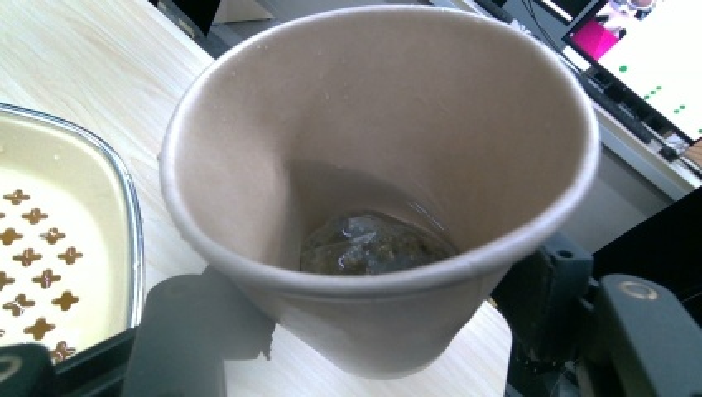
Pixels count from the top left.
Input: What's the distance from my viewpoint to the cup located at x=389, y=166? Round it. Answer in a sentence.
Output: The cup located at x=389, y=166 is at a depth of 5 inches.
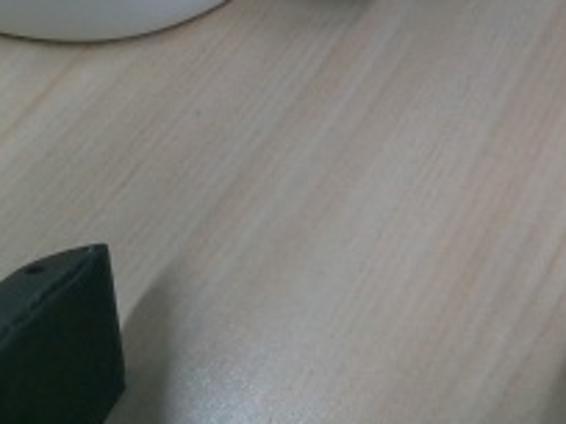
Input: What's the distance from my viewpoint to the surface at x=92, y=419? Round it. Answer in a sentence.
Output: The surface at x=92, y=419 is at a depth of 3 inches.
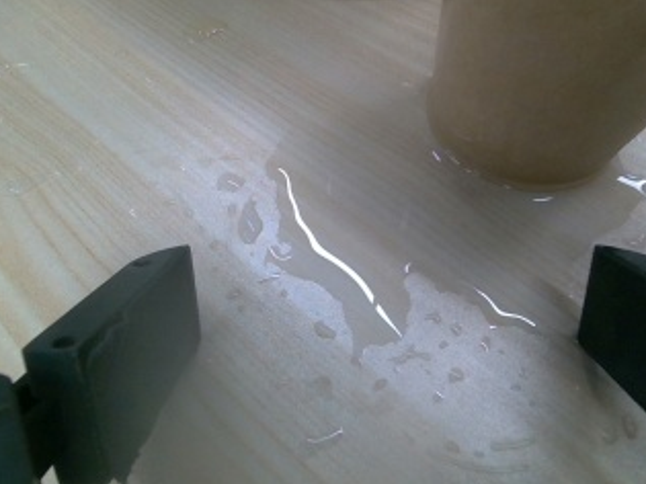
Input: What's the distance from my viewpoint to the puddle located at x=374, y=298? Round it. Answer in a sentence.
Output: The puddle located at x=374, y=298 is at a depth of 4 inches.
